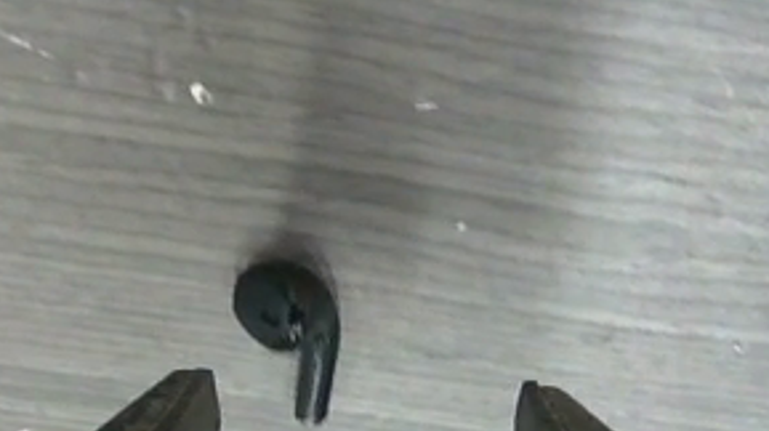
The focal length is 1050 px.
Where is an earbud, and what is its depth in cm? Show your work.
Position in the image: (283, 301)
Edge pixels: (258, 261), (331, 382)
Span in pixels = √((331 - 258)² + (382 - 261)²) = 141 px
Physical span ≈ 2.5 cm
Distance = focal length · physical span / span in pixels = 1050 · 2.5 / 141 = 18.6 cm
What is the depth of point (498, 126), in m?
0.171
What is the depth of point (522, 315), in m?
0.186
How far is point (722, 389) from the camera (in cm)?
19.4
